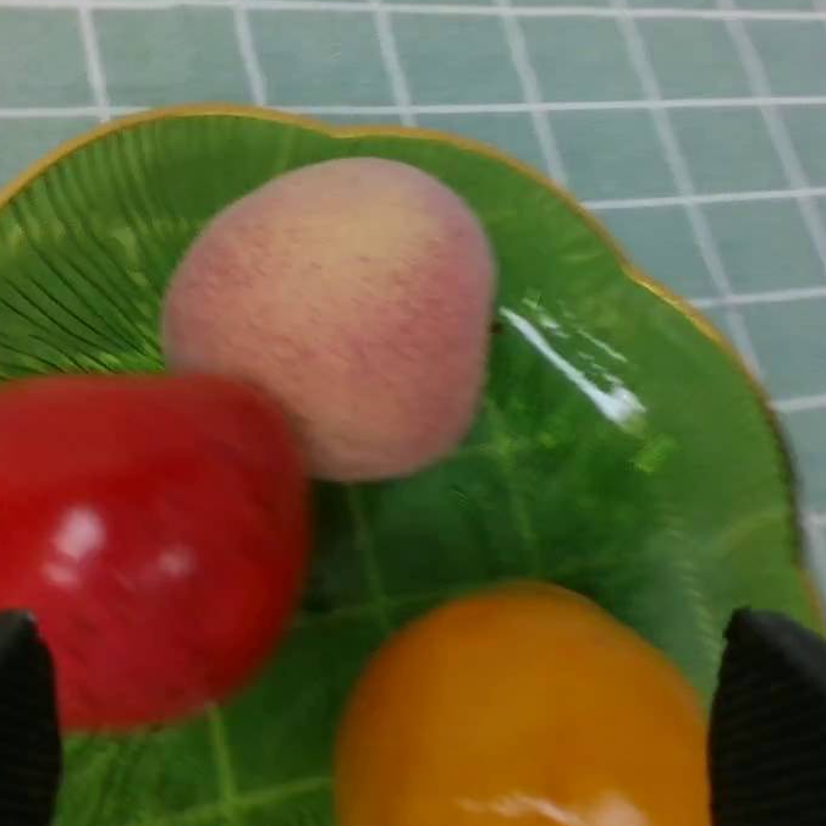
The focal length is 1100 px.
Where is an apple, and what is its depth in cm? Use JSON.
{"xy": [104, 545], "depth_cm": 19.1}
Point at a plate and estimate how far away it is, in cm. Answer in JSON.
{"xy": [616, 451], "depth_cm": 30.9}
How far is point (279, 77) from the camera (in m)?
0.338
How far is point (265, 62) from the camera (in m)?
0.339
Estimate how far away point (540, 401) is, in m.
0.313
